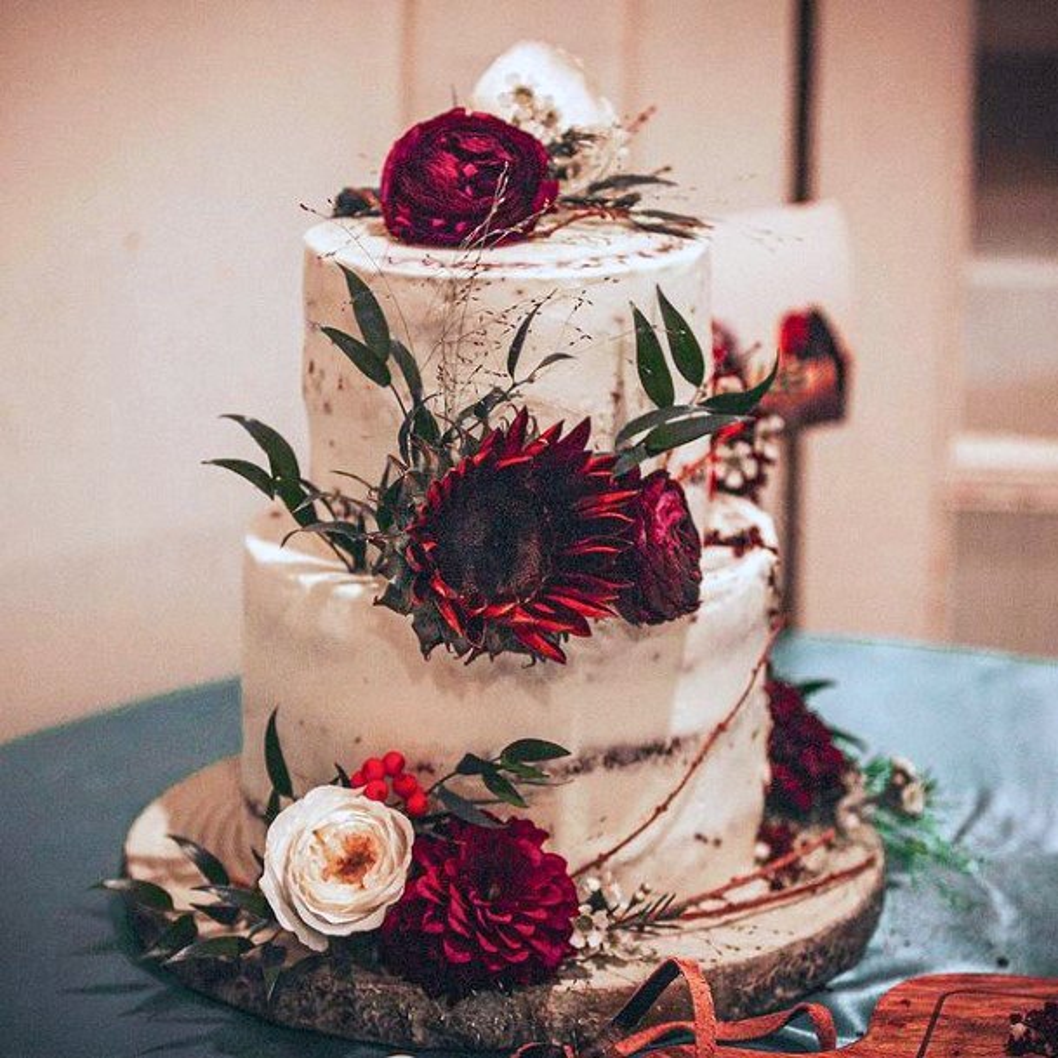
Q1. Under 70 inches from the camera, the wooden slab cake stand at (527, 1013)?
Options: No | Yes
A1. Yes

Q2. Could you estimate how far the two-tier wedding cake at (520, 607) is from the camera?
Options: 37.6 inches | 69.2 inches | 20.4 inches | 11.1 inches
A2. 37.6 inches

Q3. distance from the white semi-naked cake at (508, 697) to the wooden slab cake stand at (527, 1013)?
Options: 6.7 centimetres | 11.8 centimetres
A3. 11.8 centimetres

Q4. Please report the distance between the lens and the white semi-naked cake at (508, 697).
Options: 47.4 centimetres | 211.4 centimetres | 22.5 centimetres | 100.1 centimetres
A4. 100.1 centimetres

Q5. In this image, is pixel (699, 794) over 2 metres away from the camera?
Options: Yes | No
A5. No

